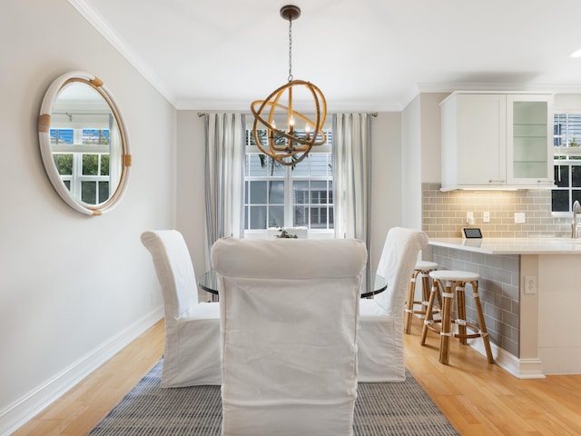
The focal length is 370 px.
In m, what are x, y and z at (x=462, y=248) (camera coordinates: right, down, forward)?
(1.31, 0.23, 2.79)

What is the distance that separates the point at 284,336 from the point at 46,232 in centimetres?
167

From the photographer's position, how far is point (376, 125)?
4801 mm

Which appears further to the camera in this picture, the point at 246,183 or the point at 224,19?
the point at 246,183

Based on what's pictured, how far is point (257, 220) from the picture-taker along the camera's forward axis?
16.1ft

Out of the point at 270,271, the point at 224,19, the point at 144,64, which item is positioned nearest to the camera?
the point at 270,271

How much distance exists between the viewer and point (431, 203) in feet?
13.6

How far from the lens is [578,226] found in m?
4.13

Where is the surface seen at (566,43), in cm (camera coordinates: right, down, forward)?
(240, -152, 317)

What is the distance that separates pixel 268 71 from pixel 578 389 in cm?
360

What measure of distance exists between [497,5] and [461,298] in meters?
2.17

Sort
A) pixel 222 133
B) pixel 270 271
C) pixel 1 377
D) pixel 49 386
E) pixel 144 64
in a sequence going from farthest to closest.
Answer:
pixel 222 133 > pixel 144 64 > pixel 49 386 > pixel 1 377 > pixel 270 271

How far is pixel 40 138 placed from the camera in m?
2.08

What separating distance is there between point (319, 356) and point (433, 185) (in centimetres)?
327

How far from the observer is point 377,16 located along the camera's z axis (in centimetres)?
273

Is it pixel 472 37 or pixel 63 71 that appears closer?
pixel 63 71

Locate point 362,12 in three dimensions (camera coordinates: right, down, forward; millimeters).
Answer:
(527, -1503, 2672)

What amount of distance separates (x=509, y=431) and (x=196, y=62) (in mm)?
3677

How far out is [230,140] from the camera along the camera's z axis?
468 cm

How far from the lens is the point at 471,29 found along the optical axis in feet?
9.62

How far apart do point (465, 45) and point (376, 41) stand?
0.81 metres

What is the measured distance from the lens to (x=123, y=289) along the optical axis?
3.20 metres

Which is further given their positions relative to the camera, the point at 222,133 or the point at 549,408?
the point at 222,133
